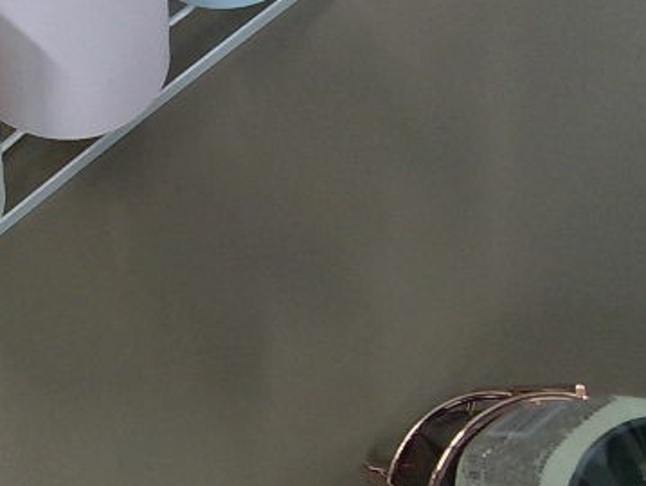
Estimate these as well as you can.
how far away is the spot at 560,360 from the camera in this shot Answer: 39.0 cm
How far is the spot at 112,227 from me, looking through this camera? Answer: 37.2 cm
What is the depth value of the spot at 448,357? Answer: 38.4 cm
